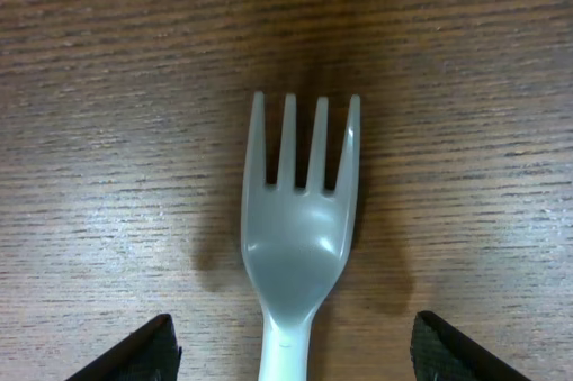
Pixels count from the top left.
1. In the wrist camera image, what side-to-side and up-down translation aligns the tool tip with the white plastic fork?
Right 0.1 centimetres / up 3.4 centimetres
